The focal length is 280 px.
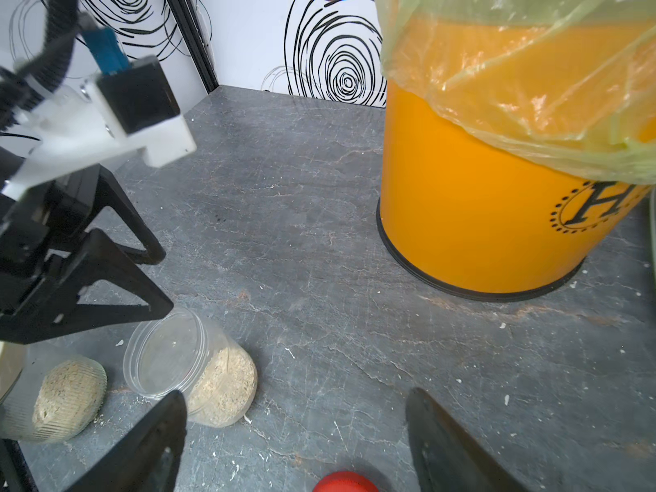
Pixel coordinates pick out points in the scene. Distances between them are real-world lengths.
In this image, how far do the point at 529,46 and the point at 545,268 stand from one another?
0.205 meters

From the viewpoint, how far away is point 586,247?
26.7cm

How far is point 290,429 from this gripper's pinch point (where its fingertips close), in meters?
0.210

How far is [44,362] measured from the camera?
0.237 metres

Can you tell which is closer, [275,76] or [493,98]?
[493,98]

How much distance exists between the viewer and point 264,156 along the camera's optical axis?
52.2 cm

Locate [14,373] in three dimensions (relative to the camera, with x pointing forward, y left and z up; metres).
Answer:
(0.208, 0.273, -0.104)

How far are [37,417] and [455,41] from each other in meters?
0.439

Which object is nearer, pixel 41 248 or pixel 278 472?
pixel 41 248

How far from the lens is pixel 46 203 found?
122 mm

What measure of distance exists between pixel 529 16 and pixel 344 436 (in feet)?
0.988

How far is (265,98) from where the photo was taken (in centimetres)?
65.3

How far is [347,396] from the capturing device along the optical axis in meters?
0.279

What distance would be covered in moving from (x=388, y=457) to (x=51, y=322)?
10.61 inches

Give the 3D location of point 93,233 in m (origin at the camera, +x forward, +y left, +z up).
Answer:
(0.130, 0.123, 0.006)

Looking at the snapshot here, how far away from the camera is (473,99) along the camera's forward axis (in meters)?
0.166

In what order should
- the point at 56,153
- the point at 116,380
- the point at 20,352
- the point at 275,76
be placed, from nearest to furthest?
the point at 56,153 < the point at 20,352 < the point at 116,380 < the point at 275,76

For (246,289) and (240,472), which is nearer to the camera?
(240,472)

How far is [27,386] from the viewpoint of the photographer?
0.219 meters

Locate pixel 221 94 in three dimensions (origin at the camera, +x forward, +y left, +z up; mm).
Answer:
(705, 288, 379)

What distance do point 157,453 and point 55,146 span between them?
141 millimetres

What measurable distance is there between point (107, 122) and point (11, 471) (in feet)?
1.307

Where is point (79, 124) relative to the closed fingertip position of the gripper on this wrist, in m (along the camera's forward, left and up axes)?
(0.027, 0.112, 0.106)

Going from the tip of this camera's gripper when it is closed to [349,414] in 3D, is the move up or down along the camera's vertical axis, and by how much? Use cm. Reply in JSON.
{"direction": "down", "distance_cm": 10.2}

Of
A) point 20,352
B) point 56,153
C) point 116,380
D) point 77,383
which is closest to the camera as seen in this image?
point 56,153

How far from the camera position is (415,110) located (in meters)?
0.217

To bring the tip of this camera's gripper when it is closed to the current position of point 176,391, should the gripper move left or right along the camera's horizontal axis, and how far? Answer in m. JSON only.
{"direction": "left", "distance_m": 0.040}
